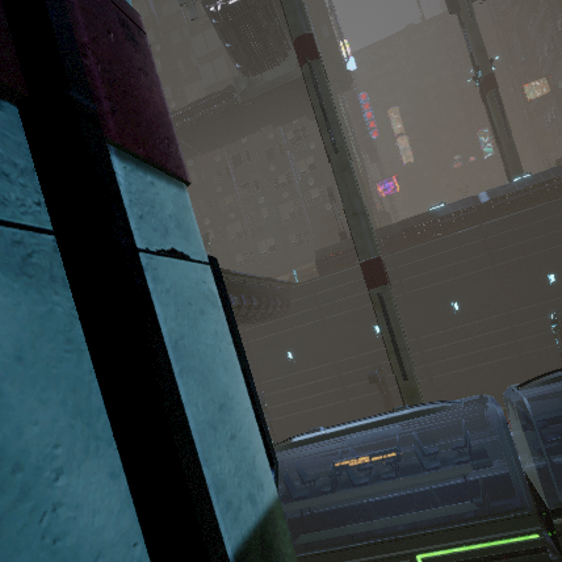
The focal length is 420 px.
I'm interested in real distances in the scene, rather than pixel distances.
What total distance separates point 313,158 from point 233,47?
14.1m

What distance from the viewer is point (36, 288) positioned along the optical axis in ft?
4.87

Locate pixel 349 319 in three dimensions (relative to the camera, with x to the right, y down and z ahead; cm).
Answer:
(498, 280, 2892)

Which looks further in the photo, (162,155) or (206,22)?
(206,22)

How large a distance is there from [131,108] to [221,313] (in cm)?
118

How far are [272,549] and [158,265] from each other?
1.64 metres

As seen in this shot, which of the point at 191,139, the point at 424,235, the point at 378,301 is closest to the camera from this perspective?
the point at 378,301

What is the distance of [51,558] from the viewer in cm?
117

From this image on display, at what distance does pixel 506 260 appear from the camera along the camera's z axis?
85.4 ft

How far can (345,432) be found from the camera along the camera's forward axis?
12.2m

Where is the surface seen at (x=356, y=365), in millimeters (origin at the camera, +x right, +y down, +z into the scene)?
(5420, 6008, 28570)

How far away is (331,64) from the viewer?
139ft

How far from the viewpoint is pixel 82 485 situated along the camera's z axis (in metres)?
1.34

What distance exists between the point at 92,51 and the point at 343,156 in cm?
1504

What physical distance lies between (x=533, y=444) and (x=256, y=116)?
31551 millimetres

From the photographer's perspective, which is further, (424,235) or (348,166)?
(424,235)

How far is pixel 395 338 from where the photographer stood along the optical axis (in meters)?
15.3

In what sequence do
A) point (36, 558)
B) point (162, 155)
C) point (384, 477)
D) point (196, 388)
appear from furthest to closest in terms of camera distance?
point (384, 477)
point (162, 155)
point (196, 388)
point (36, 558)

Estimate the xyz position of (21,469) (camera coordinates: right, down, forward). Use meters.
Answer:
(-0.70, 0.52, 1.20)

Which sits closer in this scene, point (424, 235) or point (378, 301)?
point (378, 301)

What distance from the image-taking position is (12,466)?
1.19m

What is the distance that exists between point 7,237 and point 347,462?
11.5 m

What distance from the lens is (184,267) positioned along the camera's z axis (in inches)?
95.1
